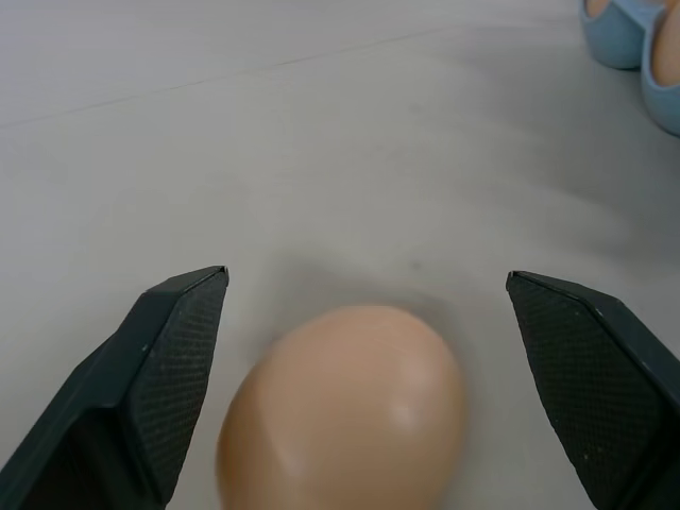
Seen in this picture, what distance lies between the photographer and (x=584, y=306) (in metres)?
0.071

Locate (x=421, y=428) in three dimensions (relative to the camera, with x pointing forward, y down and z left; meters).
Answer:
(0.074, 0.031, -0.015)

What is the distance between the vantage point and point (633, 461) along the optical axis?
2.37 inches

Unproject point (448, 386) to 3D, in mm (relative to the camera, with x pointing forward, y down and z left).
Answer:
(82, 26, -22)

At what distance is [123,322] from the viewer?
6.7 cm

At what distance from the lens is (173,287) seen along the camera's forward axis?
0.077m

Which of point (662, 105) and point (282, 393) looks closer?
point (282, 393)

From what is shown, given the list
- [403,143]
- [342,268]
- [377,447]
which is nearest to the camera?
[377,447]

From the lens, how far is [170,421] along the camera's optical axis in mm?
67

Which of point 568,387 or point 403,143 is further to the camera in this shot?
point 403,143

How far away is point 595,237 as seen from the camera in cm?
12.2

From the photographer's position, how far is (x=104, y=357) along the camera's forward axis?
0.198 ft

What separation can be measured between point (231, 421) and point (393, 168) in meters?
0.100

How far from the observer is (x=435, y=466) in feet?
0.242

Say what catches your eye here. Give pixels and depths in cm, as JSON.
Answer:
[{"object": "loose egg", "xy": [342, 412], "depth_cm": 7.4}]

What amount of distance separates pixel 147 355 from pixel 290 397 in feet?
0.091
